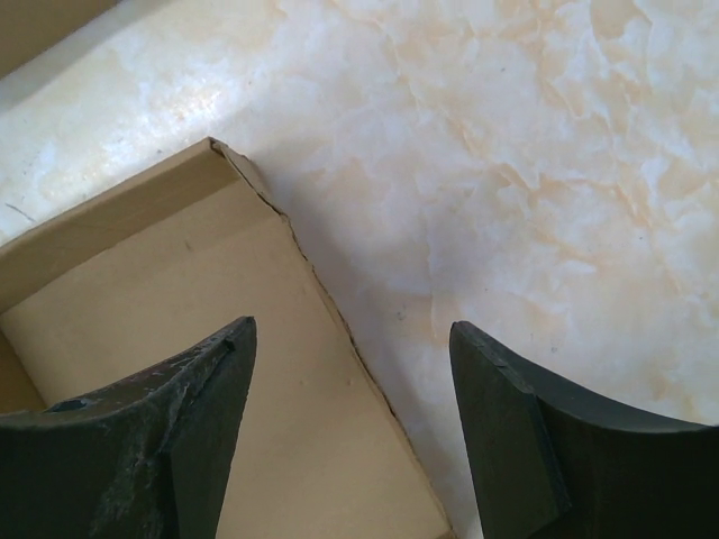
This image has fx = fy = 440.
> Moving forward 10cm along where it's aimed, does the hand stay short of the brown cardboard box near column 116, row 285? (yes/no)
No
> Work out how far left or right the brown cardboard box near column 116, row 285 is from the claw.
5in to the left
